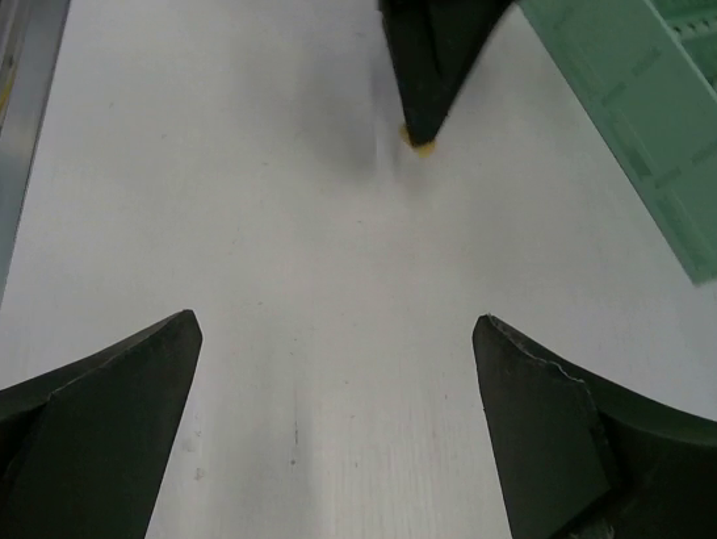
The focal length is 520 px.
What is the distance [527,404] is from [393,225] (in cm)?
24.2

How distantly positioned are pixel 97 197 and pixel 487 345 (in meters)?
0.25

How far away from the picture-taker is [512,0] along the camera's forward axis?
249mm

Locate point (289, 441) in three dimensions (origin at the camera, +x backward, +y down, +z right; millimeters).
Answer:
(-275, 92, -37)

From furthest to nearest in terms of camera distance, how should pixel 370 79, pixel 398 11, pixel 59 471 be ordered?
pixel 370 79, pixel 398 11, pixel 59 471

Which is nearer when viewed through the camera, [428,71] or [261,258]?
[428,71]

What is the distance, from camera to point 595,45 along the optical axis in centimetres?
41.4

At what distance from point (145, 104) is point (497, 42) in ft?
0.96

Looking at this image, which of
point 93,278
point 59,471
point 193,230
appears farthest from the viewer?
point 193,230

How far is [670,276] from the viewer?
399mm

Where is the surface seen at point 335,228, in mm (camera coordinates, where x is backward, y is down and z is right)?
(-328, -26, -15)

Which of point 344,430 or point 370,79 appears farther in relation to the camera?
point 370,79

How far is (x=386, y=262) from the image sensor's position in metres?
0.33

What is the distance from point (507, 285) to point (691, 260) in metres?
0.16

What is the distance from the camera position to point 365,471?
28.1cm

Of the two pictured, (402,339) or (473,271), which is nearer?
(402,339)

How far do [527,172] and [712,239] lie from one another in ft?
0.46

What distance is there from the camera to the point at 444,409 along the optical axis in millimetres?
307

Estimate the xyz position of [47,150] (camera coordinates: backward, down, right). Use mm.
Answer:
(-291, -68, -178)

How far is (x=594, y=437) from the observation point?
7.8 centimetres

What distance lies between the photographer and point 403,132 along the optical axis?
0.37 meters

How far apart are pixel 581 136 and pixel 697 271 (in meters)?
0.14

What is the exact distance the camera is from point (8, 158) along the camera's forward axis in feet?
0.94
